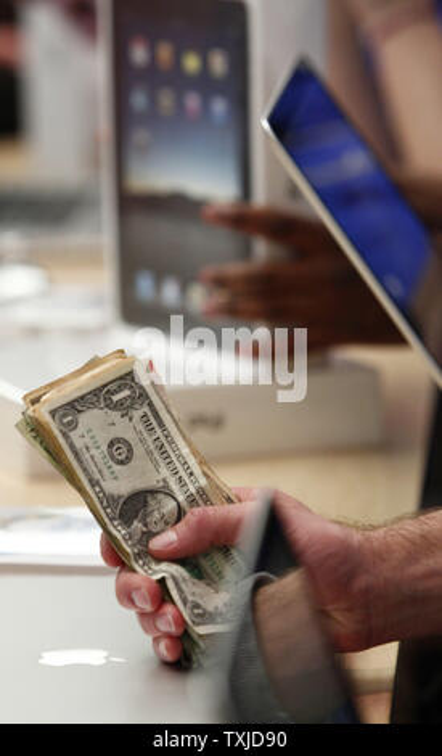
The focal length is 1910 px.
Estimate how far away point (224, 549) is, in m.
0.866
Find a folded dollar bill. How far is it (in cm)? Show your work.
Position in the image: (137, 480)
Endpoints: (73, 373), (227, 628)
Apparent size = √((227 - 73)² + (628 - 373)²) = 298 px
Real size ≈ 13.5 cm
Depth = focal length · real size / apparent size = 1910 · 13.5 / 298 = 86.5 cm
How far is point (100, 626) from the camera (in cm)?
93.0
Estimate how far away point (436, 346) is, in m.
1.135
